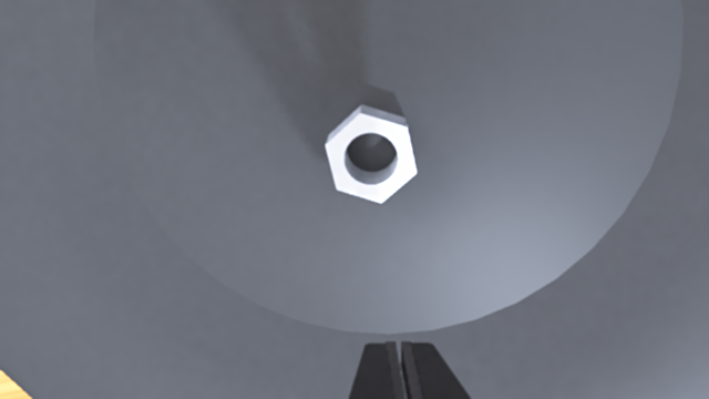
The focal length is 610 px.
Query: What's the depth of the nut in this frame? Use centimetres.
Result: ~14.7 centimeters
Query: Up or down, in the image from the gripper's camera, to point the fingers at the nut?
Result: up
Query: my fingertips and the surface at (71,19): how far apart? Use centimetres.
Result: ~10.6 centimeters
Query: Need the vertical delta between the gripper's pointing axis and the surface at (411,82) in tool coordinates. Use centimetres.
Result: up: 4.9 centimeters
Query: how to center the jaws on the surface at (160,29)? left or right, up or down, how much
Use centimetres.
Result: left: 5.4 centimeters, up: 6.1 centimeters
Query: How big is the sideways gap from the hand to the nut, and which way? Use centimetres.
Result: left: 0.5 centimeters
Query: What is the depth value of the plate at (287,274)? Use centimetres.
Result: ~16.4 centimeters
